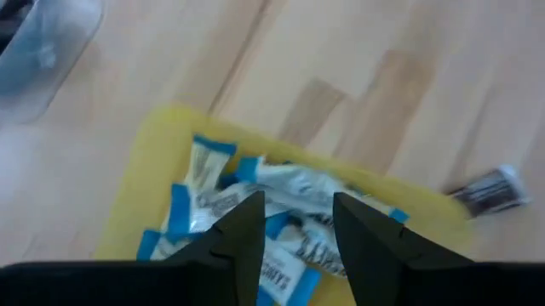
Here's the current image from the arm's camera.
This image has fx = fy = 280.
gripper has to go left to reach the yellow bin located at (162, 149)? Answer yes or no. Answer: Yes.
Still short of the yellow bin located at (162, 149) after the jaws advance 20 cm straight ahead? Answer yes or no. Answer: No.
